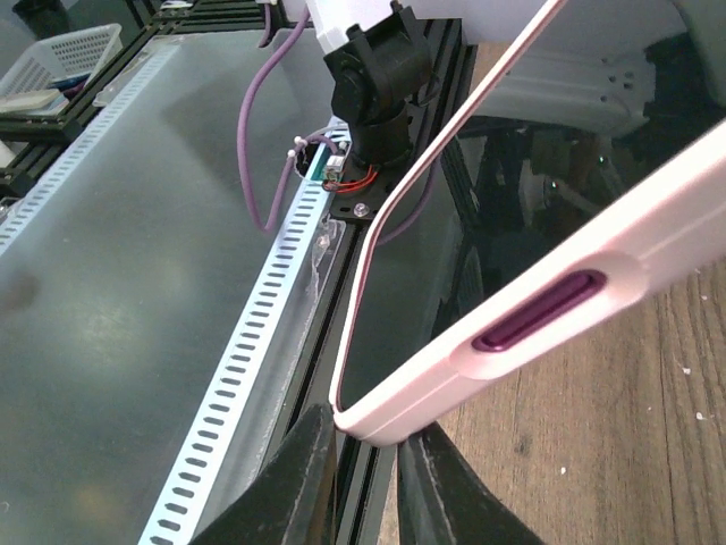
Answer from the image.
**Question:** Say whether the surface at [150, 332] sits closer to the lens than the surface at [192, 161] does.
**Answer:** Yes

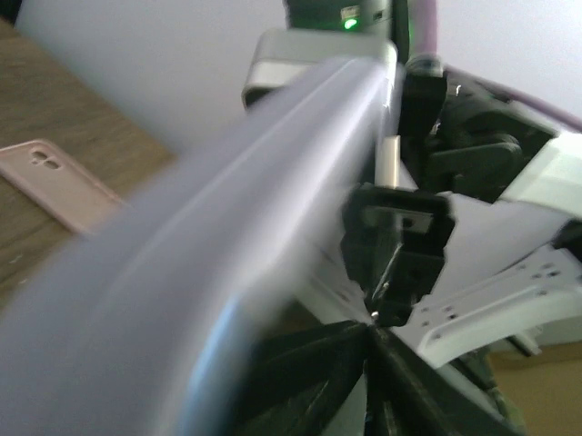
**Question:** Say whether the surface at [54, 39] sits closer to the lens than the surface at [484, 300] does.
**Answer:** No

